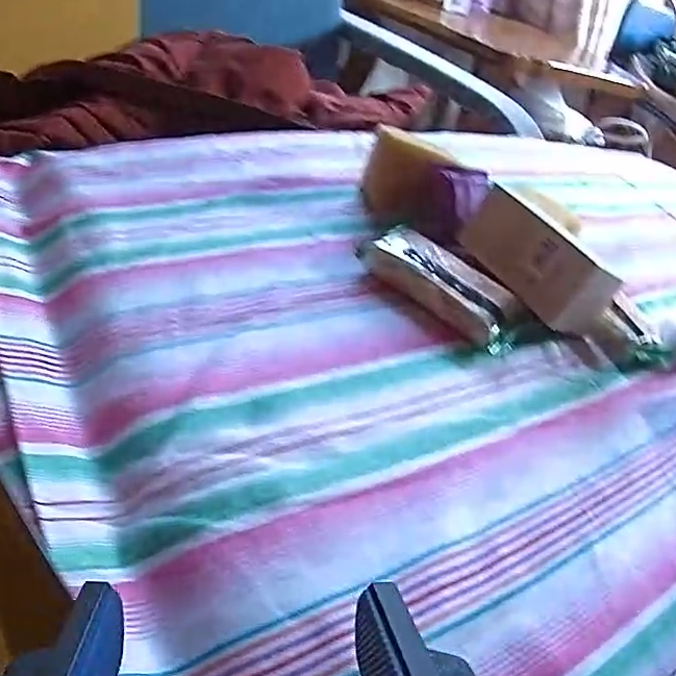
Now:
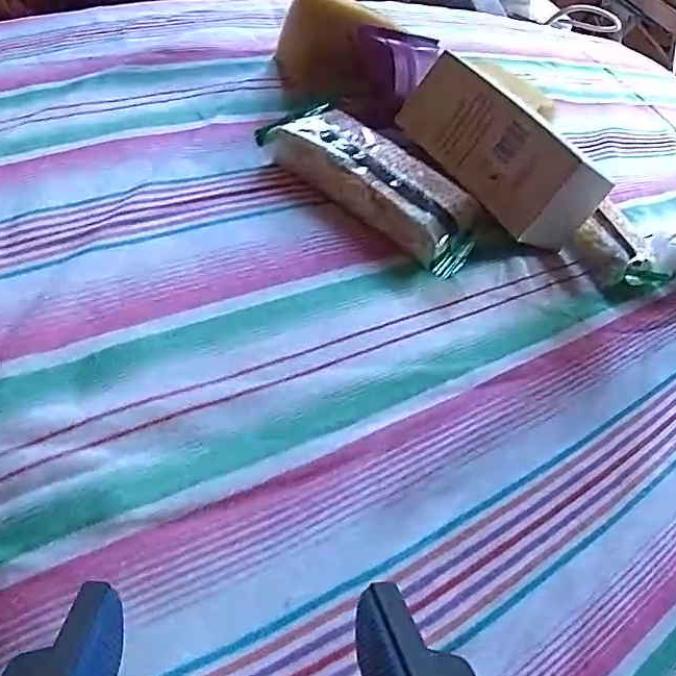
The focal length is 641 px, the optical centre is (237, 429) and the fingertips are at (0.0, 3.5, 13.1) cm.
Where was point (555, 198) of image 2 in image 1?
[578, 294]
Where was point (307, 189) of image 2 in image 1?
[394, 293]
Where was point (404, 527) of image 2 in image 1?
[475, 517]
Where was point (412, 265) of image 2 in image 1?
[472, 347]
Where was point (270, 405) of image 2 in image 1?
[379, 437]
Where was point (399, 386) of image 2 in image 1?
[466, 429]
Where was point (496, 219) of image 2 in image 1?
[533, 312]
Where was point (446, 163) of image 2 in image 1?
[495, 270]
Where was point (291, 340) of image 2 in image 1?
[390, 395]
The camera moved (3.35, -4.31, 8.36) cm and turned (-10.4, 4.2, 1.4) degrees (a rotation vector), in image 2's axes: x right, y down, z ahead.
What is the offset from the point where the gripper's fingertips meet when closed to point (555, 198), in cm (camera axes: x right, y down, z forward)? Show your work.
Match in image 1: (578, 294)
Lens distortion: too large to triangulate
Depth by eye ≈ 24.7 cm
Right of the camera ≈ 14.2 cm
Down from the camera ≈ -10.3 cm
From the fingertips = (right, down, depth) - fingertips = (14.2, -10.3, 24.7) - (0.0, 3.5, 13.1) = (14.2, -13.8, 11.6) cm
Is that point where the fingertips would close? no
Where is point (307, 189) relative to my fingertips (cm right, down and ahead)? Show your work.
Match in image 1: (394, 293)
Lens distortion: too large to triangulate
Depth by eye ≈ 27.9 cm
Right of the camera ≈ 3.2 cm
Down from the camera ≈ -11.0 cm
From the fingertips = (right, down, depth) - fingertips = (3.2, -11.0, 27.9) - (0.0, 3.5, 13.1) = (3.2, -14.5, 14.8) cm
Is that point where the fingertips would close? no
